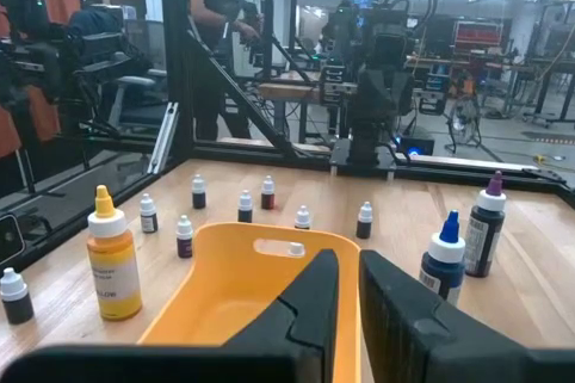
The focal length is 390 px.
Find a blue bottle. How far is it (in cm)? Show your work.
Location: (441, 269)
Edge pixels: (425, 253), (463, 259)
Size in pixels = sqrt((463 - 425)^2 + (259 - 253)^2) = 38 px
Actual size: about 2.9 cm
Distance from the camera = focal length * actual size / size in pixels = 390 * 2.9 / 38 = 29.8 cm
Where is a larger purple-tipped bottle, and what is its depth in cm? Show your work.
Location: (487, 214)
Edge pixels: (472, 276), (498, 171)
Size in pixels = sqrt((498 - 472)^2 + (276 - 171)^2) = 108 px
Actual size: about 11.9 cm
Distance from the camera = focal length * actual size / size in pixels = 390 * 11.9 / 108 = 43.0 cm
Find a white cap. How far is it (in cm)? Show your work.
Location: (12, 282)
Edge pixels: (13, 270), (13, 300)
Size in pixels = 300 - 270 = 30 px
Actual size: about 2.5 cm
Distance from the camera = focal length * actual size / size in pixels = 390 * 2.5 / 30 = 32.5 cm
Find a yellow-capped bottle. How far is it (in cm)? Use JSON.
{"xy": [111, 240], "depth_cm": 31.1}
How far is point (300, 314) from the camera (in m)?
0.07
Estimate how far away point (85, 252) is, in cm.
43.8
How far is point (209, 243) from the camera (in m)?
0.34
